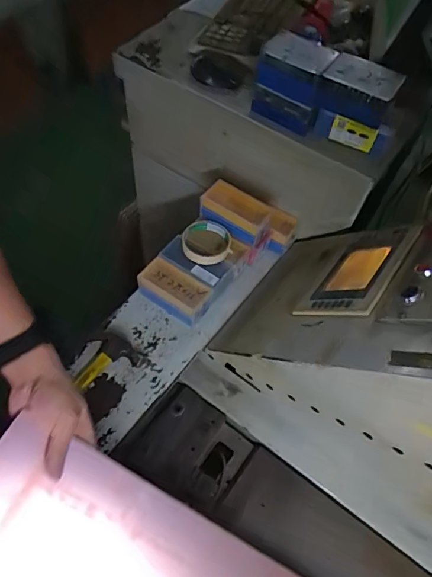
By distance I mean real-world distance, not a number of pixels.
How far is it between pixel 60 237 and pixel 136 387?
109.9 centimetres

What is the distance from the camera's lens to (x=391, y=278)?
560mm

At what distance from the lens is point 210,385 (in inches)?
30.45

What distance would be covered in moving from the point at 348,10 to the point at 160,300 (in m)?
0.797

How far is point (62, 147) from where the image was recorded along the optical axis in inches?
62.07

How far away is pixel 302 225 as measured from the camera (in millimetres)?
846

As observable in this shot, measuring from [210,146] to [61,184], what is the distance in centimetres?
92.1

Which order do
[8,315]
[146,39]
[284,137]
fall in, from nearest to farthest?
[8,315]
[284,137]
[146,39]

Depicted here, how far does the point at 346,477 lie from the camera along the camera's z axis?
68.3 centimetres

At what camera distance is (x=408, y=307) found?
1.667ft

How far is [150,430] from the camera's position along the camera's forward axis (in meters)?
0.716

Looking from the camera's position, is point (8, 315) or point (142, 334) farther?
point (142, 334)

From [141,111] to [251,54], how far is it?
0.254 meters

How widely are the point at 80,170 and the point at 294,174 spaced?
103.9cm

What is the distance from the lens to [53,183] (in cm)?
157.5

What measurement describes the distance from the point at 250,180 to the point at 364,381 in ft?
1.609

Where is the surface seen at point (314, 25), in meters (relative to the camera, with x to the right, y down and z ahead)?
(0.190, -0.506, 0.831)

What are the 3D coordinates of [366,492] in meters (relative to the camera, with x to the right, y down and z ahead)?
(0.238, 0.322, 0.679)

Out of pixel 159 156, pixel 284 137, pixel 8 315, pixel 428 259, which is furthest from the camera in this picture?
pixel 159 156

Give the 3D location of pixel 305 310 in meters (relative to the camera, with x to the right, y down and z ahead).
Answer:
(0.133, 0.033, 0.642)

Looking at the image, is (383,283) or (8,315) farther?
(383,283)

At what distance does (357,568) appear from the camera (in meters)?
0.610

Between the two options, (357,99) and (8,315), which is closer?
(8,315)
